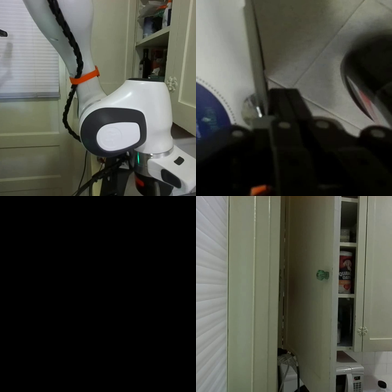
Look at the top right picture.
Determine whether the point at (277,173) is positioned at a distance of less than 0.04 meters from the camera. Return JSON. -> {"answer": false}
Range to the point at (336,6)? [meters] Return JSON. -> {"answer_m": 0.290}
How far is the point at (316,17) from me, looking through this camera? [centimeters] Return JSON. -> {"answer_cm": 29.3}
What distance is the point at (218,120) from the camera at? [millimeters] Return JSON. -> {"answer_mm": 175}
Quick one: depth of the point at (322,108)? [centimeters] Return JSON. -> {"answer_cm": 34.6}
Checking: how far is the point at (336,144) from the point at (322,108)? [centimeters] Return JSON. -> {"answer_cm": 22.6}
